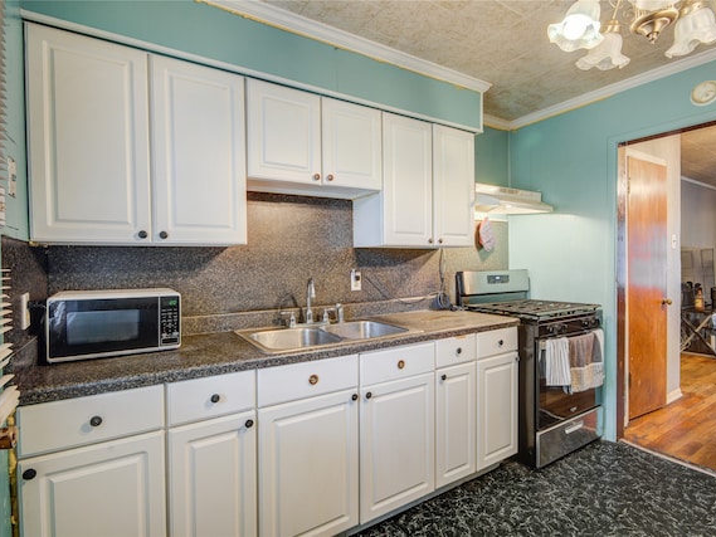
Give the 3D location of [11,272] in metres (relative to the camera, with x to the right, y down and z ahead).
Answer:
(-1.11, 0.01, 1.18)

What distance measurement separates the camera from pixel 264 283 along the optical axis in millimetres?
2139

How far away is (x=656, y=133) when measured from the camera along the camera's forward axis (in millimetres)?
2518

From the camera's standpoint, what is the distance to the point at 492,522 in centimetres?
191

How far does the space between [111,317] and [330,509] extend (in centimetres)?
125

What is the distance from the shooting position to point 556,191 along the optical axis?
3.06 meters

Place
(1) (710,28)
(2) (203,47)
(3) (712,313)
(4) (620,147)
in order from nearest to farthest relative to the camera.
(1) (710,28) → (2) (203,47) → (4) (620,147) → (3) (712,313)

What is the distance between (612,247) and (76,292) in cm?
324

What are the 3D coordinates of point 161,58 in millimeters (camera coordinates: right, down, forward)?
(-826, -883, 1560)

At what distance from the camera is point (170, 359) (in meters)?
1.45

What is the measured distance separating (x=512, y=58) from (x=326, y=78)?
118cm

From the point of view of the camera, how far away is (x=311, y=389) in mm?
1616

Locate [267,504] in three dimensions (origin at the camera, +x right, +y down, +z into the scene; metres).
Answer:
(-0.37, 0.96, 1.51)

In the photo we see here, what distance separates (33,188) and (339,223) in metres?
1.51

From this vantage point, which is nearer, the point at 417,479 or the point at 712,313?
the point at 417,479

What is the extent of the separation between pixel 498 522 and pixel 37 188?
2.51 meters

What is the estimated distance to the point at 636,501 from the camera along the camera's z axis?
209 cm

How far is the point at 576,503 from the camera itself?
2069 mm

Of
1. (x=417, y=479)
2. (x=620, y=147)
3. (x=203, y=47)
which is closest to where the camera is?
(x=203, y=47)

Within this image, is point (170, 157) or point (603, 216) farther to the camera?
point (603, 216)

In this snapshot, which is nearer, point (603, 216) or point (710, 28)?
point (710, 28)

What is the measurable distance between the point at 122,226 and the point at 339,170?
106cm

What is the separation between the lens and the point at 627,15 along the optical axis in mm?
1926
